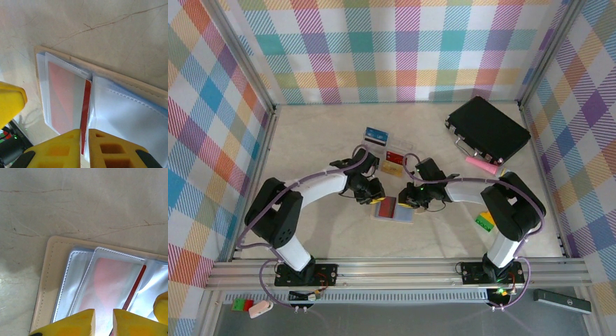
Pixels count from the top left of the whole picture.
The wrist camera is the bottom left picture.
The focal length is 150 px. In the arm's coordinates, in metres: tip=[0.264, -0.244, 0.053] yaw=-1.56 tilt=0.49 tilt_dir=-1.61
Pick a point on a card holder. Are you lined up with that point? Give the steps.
Card holder: pixel (47, 278)
Spot straight below the gripper: (82, 285)
Offset right in the image ≈ -0.025 m
Offset up in the image ≈ 0.014 m
Image right, in the arm's axes = (cos(yaw), sin(yaw)) = (cos(-1.56), sin(-1.56)) = (0.011, -1.000)
Image up, in the arm's axes = (-sin(yaw), cos(yaw)) = (1.000, 0.011)
Move = offset right · image right + offset up · image up = -0.025 · (0.011, -1.000) + 0.014 · (1.000, 0.011) = (0.014, 0.025) m
Target = tip + move = (0.264, -0.244) + (0.014, 0.025) = (0.278, -0.219) m
Distance to move = √(0.014² + 0.025²) = 0.029 m
Lined up (within 0.02 m)? 0.029 ≥ 0.02, so no
